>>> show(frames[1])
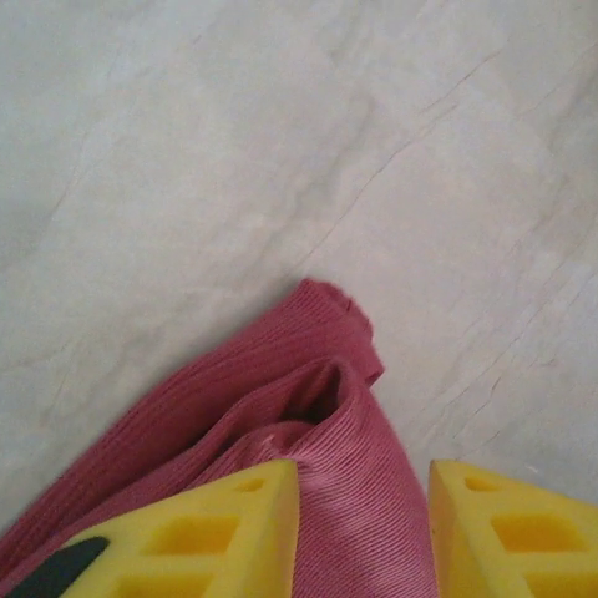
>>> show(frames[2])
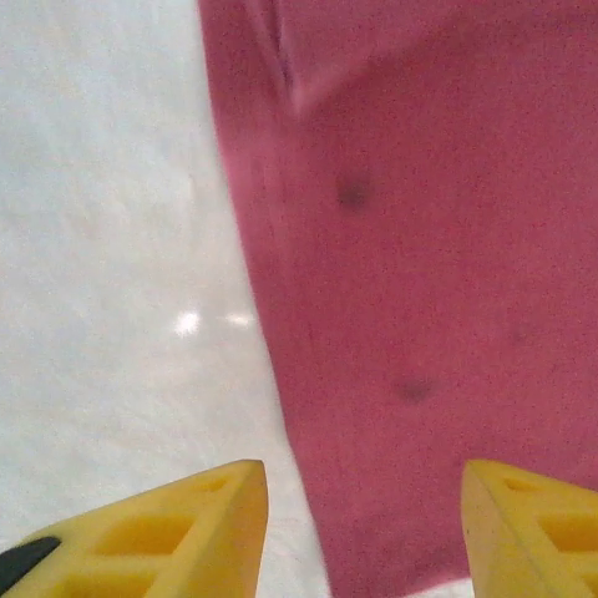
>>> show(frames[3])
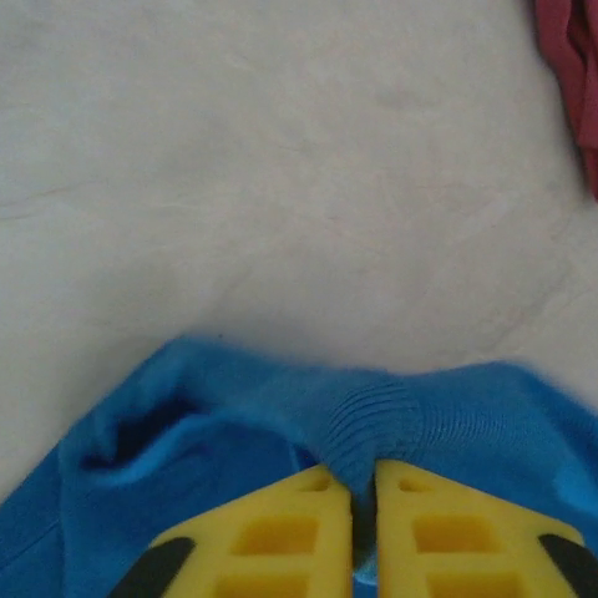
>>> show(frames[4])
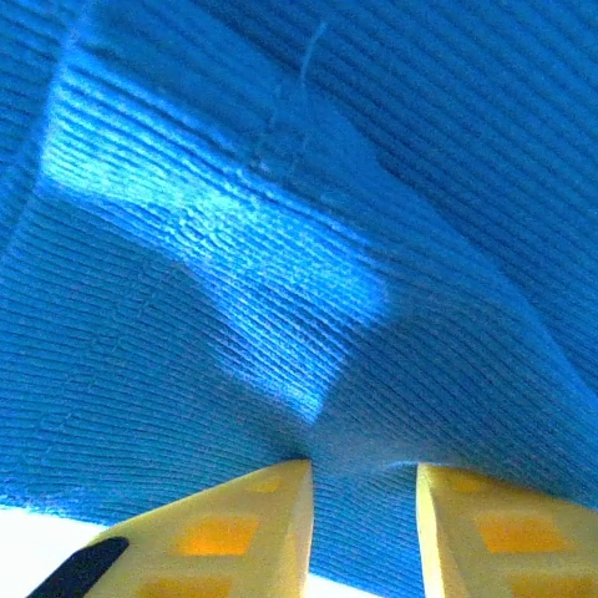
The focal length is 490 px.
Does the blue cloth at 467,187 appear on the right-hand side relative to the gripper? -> Yes
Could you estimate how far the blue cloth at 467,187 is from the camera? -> Depth: 2.4 in.
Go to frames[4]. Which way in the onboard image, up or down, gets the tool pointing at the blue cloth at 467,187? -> Shift up, then it points at the blue cloth at 467,187.
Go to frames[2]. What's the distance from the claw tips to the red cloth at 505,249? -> 4.0 in.
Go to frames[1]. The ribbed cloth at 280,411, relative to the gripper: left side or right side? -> The answer is left.
